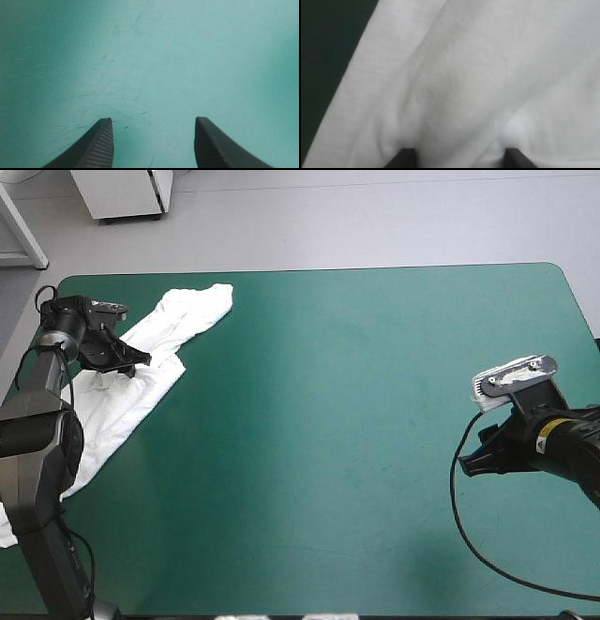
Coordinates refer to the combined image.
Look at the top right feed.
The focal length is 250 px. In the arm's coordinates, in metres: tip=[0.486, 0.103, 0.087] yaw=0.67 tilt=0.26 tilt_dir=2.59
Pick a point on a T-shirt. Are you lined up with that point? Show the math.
T-shirt: at (492, 68)
Going straight down, the gripper lands at: (463, 166)
Gap right in the image ≈ 0.014 m
Gap up in the image ≈ 0.047 m
Image right, in the arm's axes = (cos(yaw), sin(yaw)) = (cos(0.67), sin(0.67)) = (0.784, 0.621)
Image up, in the arm's axes = (-sin(yaw), cos(yaw)) = (-0.621, 0.784)
Move = gap right * image right + gap up * image up = 0.014 * (0.784, 0.621) + 0.047 * (-0.621, 0.784) = (-0.018, 0.046) m
Goal = tip + move = (0.486, 0.103) + (-0.018, 0.046) = (0.468, 0.149) m
Length of the move = sqrt((-0.018)^2 + 0.046^2) = 0.049 m
Lined up (within 0.02 m)? 0.049 >= 0.02, so no
